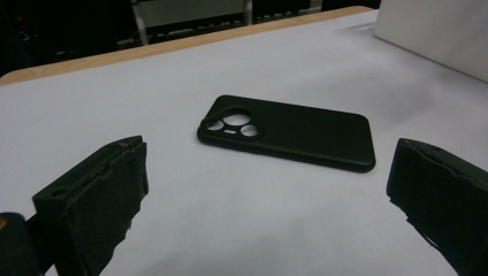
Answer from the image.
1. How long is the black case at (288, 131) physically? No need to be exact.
160 mm
